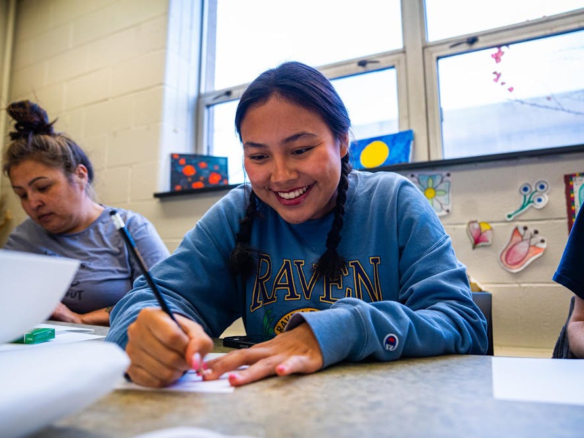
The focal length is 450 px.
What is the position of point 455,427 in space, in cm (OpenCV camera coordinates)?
(13, 16, 35)

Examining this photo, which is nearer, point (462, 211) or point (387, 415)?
point (387, 415)

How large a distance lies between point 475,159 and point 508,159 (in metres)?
0.11

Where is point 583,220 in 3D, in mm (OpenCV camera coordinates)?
(601, 3, 934)

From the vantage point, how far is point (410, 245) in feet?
2.83

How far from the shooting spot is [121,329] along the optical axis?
693 millimetres

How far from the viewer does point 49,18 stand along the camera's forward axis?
2.95 m

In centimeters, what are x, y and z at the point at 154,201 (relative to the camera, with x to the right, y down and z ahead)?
(-71, -9, 236)

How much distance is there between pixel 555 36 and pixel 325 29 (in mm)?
1024

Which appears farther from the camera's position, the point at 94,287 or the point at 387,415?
the point at 94,287

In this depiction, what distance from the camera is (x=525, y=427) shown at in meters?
0.35

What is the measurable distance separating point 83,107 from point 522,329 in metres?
2.54

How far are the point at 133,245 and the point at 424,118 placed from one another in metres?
1.61

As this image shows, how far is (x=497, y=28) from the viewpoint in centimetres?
183

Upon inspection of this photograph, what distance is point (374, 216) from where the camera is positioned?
944 millimetres

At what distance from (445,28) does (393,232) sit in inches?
56.5

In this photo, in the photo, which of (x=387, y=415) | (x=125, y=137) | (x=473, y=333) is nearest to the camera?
(x=387, y=415)

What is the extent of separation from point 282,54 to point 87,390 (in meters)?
2.29

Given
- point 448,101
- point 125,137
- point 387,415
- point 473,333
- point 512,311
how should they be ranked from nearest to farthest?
point 387,415 → point 473,333 → point 512,311 → point 448,101 → point 125,137

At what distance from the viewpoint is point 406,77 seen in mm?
1988

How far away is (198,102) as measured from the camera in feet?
8.47

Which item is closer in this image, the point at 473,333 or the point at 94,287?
the point at 473,333

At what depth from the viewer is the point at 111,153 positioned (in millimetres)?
2538
